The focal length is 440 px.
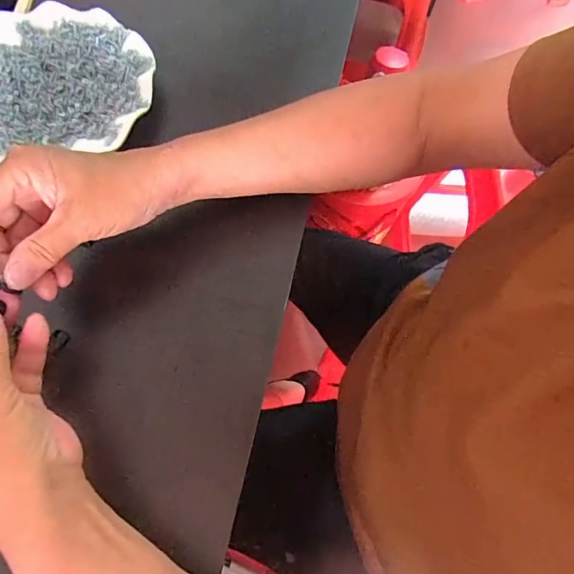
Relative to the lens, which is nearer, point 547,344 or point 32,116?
point 547,344

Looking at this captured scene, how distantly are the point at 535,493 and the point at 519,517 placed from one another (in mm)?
13

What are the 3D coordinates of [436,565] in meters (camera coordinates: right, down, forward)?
(0.074, 0.139, 0.226)

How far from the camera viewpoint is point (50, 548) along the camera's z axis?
0.202 metres

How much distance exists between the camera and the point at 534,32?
5.785 feet

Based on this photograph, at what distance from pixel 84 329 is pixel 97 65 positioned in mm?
232

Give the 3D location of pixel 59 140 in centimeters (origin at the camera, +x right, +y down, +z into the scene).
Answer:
(-19.0, -12.3, 35.7)

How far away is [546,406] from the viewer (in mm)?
210

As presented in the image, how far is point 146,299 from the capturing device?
0.432 m

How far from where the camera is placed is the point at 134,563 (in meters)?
0.226

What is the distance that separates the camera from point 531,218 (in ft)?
0.919

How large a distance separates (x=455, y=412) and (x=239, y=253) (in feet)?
0.956

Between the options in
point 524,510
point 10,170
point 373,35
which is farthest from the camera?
point 373,35

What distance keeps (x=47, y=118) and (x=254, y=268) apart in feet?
0.806

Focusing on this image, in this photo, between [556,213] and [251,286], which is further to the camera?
[251,286]

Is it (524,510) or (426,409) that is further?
(426,409)

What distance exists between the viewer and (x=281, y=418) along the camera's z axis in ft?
1.828

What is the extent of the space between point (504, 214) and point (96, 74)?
350mm

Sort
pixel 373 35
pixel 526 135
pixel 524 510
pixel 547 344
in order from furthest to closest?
pixel 373 35
pixel 526 135
pixel 547 344
pixel 524 510

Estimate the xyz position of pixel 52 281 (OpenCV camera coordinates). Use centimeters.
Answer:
(-15.1, -0.4, 27.5)

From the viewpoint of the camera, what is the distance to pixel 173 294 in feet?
1.479

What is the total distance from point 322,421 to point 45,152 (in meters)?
0.433

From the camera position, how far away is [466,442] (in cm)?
24.5
